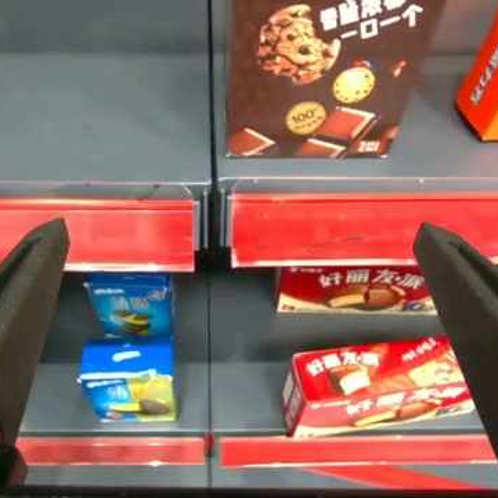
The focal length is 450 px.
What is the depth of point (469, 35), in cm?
32.9
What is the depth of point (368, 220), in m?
0.241
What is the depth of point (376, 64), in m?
0.204
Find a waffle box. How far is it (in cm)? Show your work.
Position in the image: (327, 54)
Edges: (228, 79), (417, 79)
Apparent size = 417 − 228 = 189 px
Physical size ≈ 8.8 cm
Distance from the camera = focal length × physical size / apparent size = 450 × 8.8 / 189 = 21.0 cm
